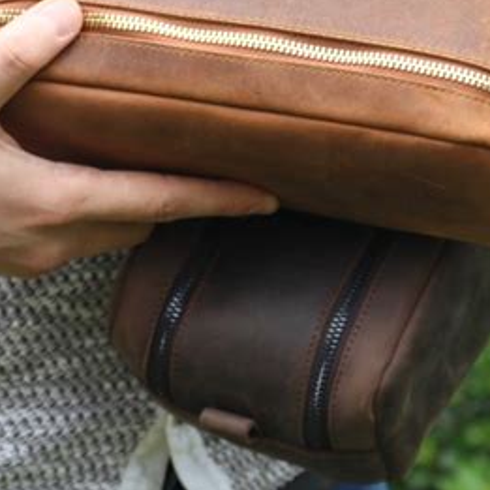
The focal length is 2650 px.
**Question:** What's the depth to the second leather bag at (310,333)? Report lengths in centimetres. Just the number.
**Answer:** 103.4

**Question:** What distance separates the zipper teeth at (276,47) from the camera? Report lengths in centimetres. Just the number.
**Answer:** 98.1

**Question:** Could you estimate how far the spot at (427,154) is from the camera? Report lengths in centimetres. Just the number.
**Answer:** 96.5

**Question:** Estimate how far from the lens the spot at (288,62) is. Report lengths in centimetres. Just the number.
**Answer:** 97.8

**Question:** I'm checking: the spot at (233,372) further than 200 cm from the camera?
**Answer:** No

